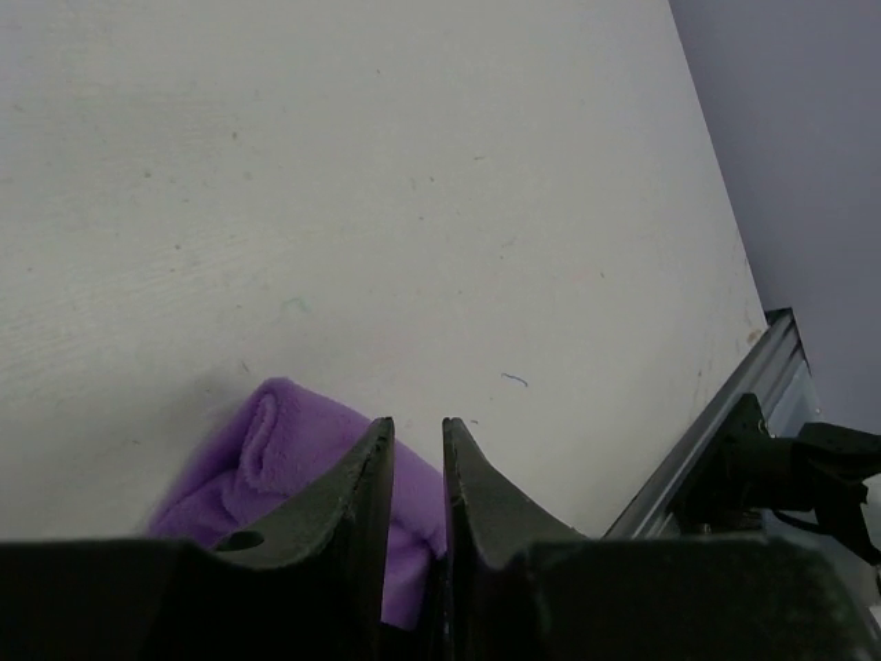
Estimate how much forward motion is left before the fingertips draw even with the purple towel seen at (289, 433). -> 2 cm.
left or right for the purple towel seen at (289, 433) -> Left.
